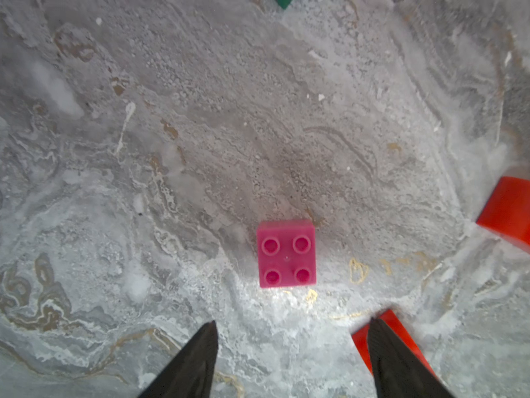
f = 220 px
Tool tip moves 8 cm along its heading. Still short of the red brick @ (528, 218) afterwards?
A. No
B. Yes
A
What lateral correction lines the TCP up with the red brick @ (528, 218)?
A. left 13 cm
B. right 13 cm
B
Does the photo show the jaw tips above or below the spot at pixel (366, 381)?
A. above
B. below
A
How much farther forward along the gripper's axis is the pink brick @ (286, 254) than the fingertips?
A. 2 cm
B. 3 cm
B
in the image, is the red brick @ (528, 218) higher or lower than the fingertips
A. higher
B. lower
A
